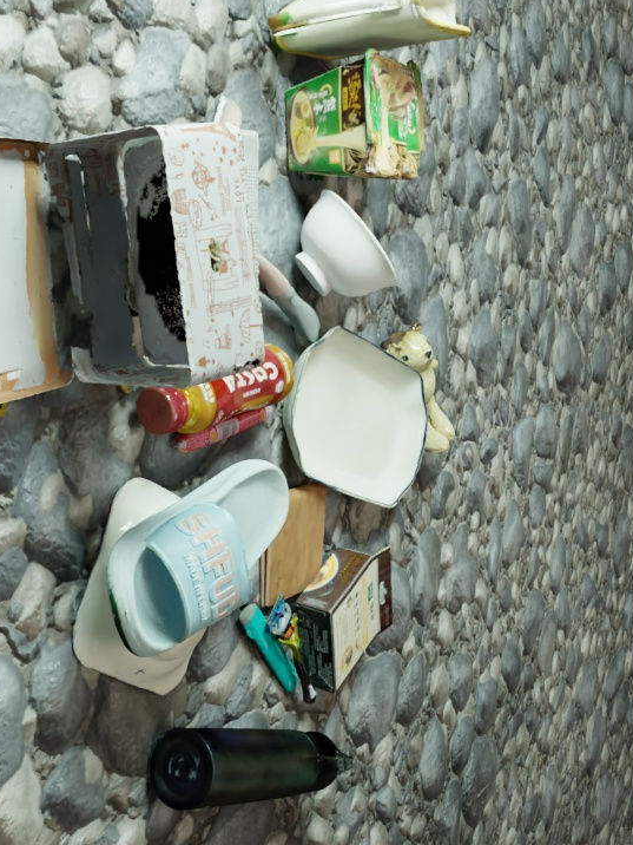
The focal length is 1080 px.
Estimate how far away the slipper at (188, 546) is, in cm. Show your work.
Edges: (113, 608), (290, 501)
True size across the view ≈ 16.8 cm
Size in the image = √((290 − 113)² + (608 − 501)²) = 207 px
Depth = focal length × true size ÷ size in the image = 1080 × 16.8 ÷ 207 = 87.7 cm
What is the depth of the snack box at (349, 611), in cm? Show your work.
Edges: (337, 549), (337, 690)
True size across the view ≈ 15.0 cm
Size in the image = 690 − 549 = 141 px
Depth = focal length × true size ÷ size in the image = 1080 × 15.0 ÷ 141 = 114.9 cm
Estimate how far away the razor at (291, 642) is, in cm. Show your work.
Edges: (273, 604), (317, 694)
True size across the view ≈ 10.1 cm
Size in the image = √((317 − 273)² + (694 − 604)²) = 100 px
Depth = focal length × true size ÷ size in the image = 1080 × 10.1 ÷ 100 = 109.1 cm
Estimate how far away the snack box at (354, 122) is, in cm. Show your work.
Edges: (284, 112), (424, 112)
True size across the view ≈ 13.6 cm
Size in the image = 424 − 284 = 140 px
Depth = focal length × true size ÷ size in the image = 1080 × 13.6 ÷ 140 = 104.9 cm
